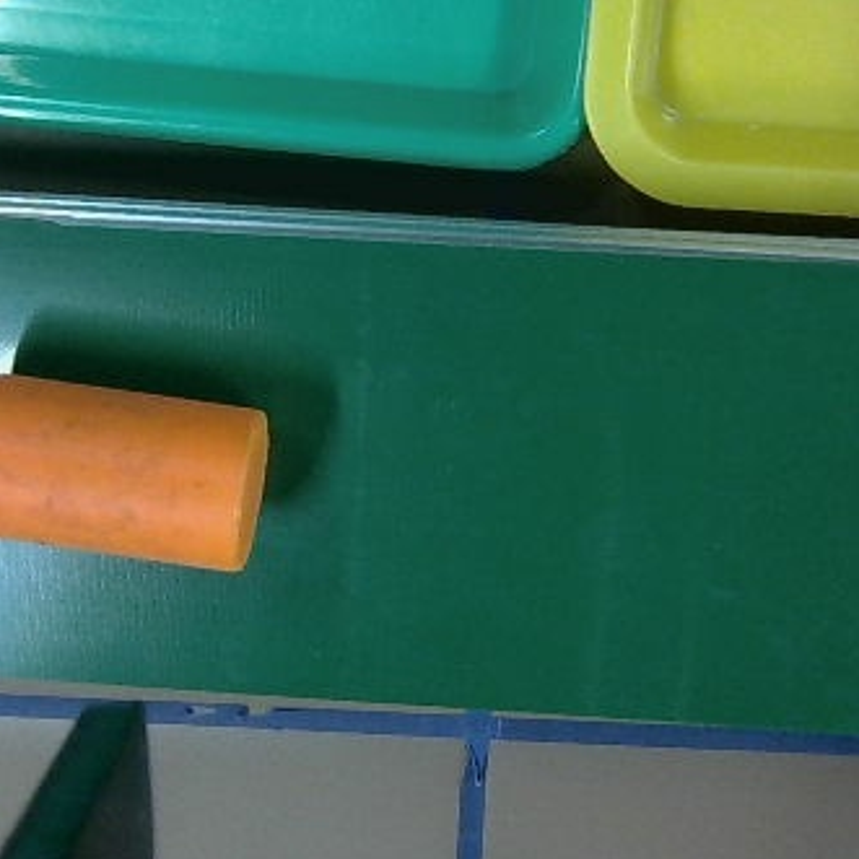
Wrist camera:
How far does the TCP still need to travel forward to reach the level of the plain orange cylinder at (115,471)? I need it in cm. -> 16.0
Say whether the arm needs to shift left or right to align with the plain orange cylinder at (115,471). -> left
